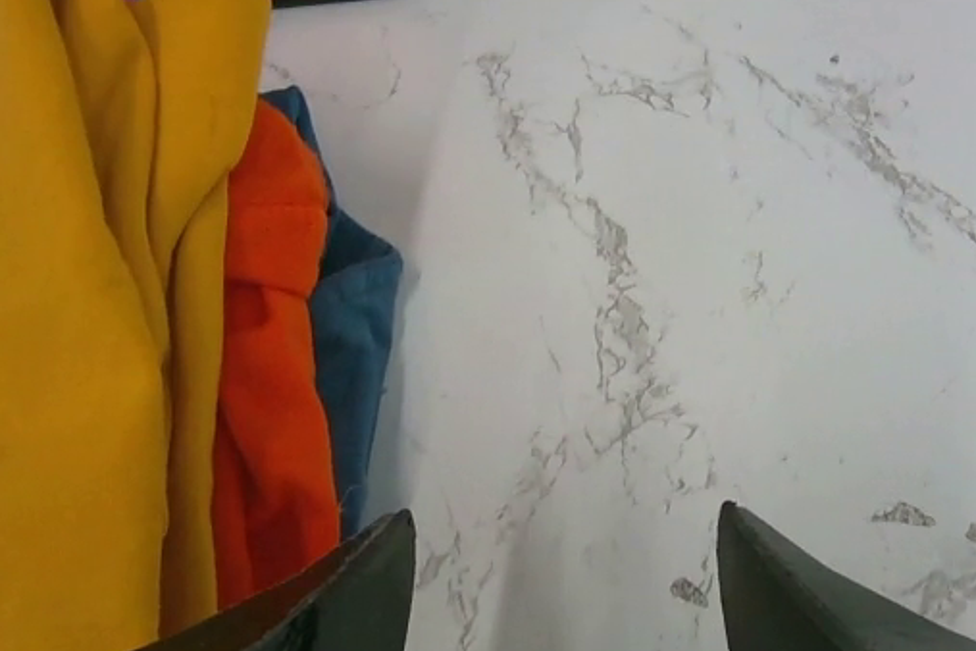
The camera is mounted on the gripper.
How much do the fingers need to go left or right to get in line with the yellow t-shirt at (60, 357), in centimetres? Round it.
left by 10 centimetres
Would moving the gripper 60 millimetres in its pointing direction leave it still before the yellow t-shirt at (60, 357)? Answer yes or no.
no
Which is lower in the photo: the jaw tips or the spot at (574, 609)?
the spot at (574, 609)
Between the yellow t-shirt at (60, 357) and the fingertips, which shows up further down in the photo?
the fingertips
